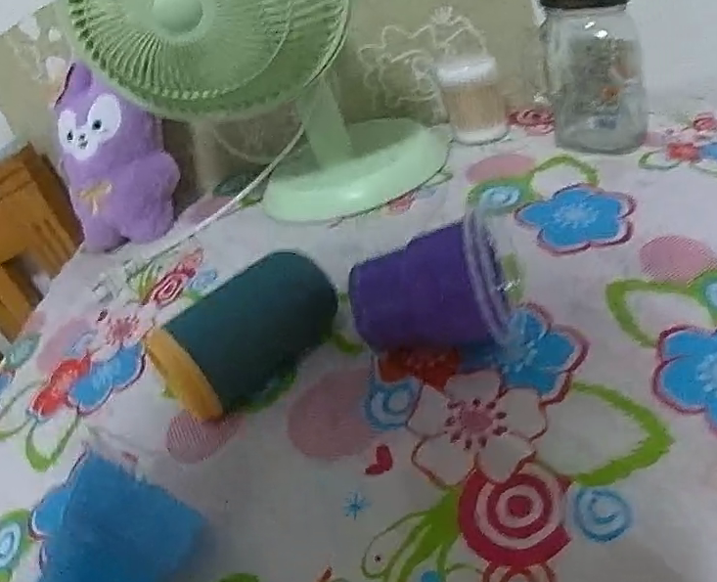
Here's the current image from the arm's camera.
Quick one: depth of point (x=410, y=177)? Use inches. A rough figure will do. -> It's 20in away.
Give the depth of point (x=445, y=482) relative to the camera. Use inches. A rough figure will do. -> It's about 10in away.
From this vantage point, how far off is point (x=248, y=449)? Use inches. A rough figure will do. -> It's 13in away.
